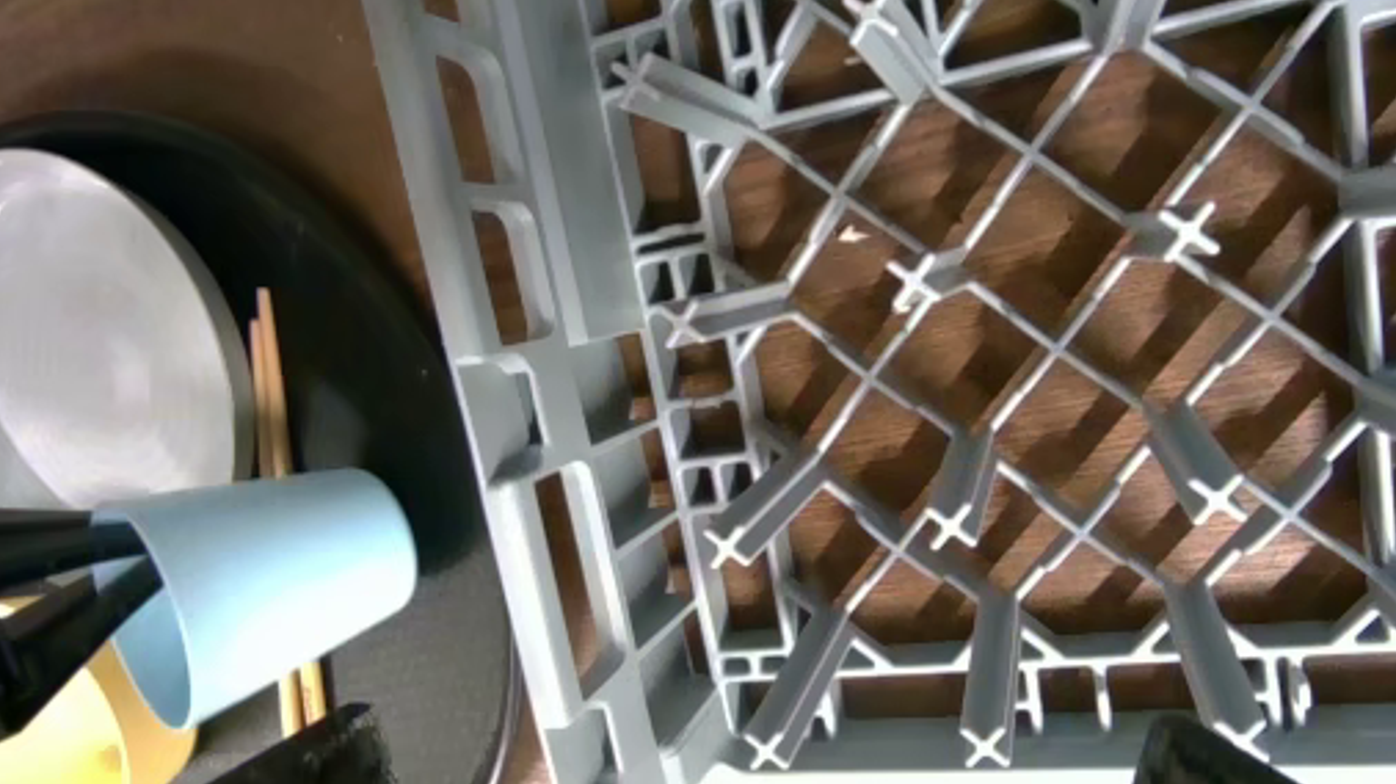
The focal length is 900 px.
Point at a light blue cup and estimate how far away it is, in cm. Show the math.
Position in the image: (280, 553)
Edge pixels: (246, 484), (277, 677)
Span in the image = sqrt((277 - 246)^2 + (677 - 484)^2) = 195 px
Physical span: about 6.6 cm
Distance from the camera = focal length * physical span / span in the image = 900 * 6.6 / 195 = 30.5 cm
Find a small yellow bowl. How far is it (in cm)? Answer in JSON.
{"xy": [70, 777], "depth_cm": 41.9}
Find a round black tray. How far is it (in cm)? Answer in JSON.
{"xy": [426, 666], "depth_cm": 36.6}
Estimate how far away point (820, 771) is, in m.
0.29
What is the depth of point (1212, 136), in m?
0.23
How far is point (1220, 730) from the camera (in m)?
0.20
